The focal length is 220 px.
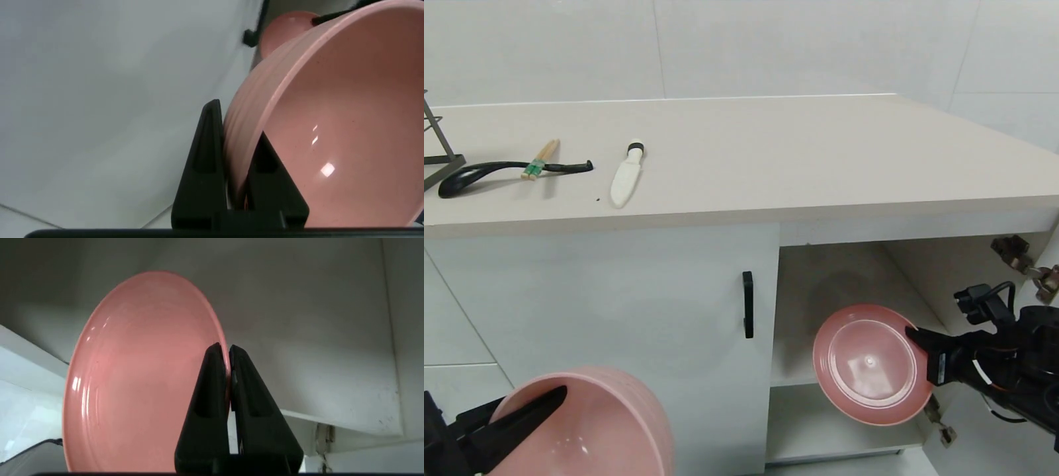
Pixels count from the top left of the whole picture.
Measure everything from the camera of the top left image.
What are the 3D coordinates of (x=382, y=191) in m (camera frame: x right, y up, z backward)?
(0.113, -0.047, -0.146)

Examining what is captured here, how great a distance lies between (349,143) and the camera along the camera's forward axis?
156mm

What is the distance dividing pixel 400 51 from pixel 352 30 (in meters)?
0.03

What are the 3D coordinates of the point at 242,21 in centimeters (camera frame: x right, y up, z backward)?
(4.3, 14.0, -30.6)

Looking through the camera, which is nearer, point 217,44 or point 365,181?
point 365,181

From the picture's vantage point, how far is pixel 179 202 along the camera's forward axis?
0.07m

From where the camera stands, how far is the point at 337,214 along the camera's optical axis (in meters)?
0.15

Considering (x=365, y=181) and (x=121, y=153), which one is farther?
(x=121, y=153)

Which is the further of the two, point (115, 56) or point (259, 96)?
point (115, 56)

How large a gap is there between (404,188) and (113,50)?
0.811 ft

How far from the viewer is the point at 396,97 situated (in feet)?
0.45

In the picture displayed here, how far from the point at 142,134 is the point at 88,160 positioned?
0.07 m

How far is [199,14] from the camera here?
0.24 meters

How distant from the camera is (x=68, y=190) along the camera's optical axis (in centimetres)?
28.1

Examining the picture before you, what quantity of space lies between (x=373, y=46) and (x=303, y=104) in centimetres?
4.8

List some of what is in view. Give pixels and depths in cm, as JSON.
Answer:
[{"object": "bowl", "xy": [331, 125], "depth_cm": 15.5}]

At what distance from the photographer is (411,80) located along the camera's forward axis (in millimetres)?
128

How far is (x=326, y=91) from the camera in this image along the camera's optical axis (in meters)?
0.14
